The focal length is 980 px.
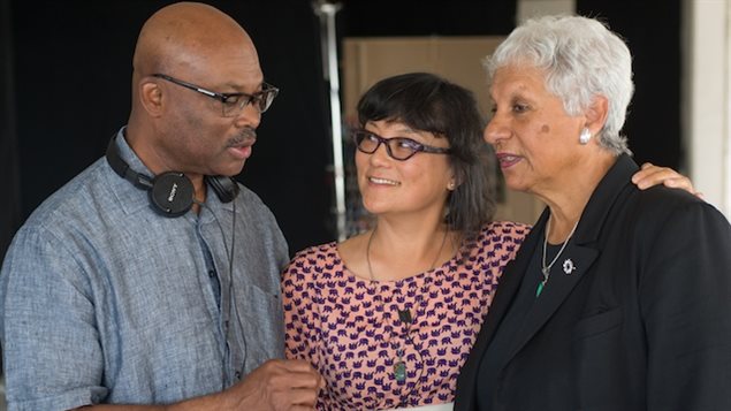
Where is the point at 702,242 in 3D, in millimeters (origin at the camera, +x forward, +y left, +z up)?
(1955, -672, -73)

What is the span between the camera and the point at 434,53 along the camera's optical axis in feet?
26.1

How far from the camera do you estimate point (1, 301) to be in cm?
207

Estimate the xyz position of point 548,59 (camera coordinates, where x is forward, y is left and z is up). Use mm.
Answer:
(2268, -423, 338)

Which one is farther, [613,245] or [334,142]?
[334,142]

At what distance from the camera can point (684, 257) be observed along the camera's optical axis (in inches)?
76.9

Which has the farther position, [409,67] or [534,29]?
[409,67]

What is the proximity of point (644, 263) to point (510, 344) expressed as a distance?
42cm

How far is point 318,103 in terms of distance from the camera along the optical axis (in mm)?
6973

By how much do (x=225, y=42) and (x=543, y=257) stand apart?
3.07 ft

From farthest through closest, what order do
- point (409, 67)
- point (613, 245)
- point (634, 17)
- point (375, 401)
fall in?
1. point (409, 67)
2. point (634, 17)
3. point (375, 401)
4. point (613, 245)

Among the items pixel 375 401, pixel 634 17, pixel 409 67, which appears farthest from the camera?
pixel 409 67

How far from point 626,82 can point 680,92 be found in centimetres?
416

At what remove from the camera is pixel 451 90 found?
8.82 ft

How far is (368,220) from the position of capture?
6371 mm

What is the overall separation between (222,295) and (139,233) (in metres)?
0.25

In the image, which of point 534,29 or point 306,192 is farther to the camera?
point 306,192

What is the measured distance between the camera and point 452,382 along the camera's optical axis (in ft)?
8.51

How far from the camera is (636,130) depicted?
6.48 metres

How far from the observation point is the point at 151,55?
225cm

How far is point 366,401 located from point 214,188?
687 mm

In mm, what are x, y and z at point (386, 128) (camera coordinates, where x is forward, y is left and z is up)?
(2619, -55, 206)

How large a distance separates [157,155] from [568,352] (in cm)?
102
